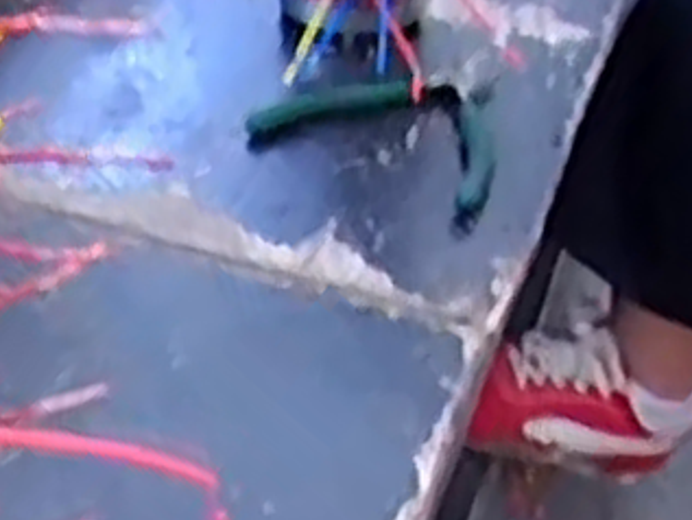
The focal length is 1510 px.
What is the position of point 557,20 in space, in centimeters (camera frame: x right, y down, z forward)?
(12.3, -14.0, 91.2)

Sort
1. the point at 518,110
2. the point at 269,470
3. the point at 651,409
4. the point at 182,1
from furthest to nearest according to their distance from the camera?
the point at 651,409, the point at 182,1, the point at 518,110, the point at 269,470

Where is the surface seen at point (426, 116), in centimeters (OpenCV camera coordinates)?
(4.1, -7.5, 80.5)

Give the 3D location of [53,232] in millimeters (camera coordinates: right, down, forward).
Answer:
(-136, -13, 695)

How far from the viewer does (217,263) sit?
0.683 metres

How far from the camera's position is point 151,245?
69.1cm

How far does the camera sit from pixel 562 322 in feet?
3.946

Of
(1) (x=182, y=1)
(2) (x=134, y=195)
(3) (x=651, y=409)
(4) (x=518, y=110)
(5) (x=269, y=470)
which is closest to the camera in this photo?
(5) (x=269, y=470)

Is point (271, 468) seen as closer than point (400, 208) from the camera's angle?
Yes

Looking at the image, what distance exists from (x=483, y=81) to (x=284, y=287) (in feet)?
0.744

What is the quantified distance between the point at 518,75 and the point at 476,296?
207mm

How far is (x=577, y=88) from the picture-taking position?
2.807 ft

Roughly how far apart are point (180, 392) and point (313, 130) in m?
0.215

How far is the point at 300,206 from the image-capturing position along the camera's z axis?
0.730 metres

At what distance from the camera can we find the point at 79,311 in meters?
0.633

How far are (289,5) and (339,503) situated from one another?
1.315 ft

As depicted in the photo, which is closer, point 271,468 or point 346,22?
point 271,468

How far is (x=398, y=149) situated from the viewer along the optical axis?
2.550ft

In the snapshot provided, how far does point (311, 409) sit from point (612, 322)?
577 mm

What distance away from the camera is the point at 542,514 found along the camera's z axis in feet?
4.596

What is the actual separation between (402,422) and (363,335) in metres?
0.058

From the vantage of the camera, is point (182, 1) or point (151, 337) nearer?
point (151, 337)

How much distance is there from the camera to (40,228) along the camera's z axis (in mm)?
694
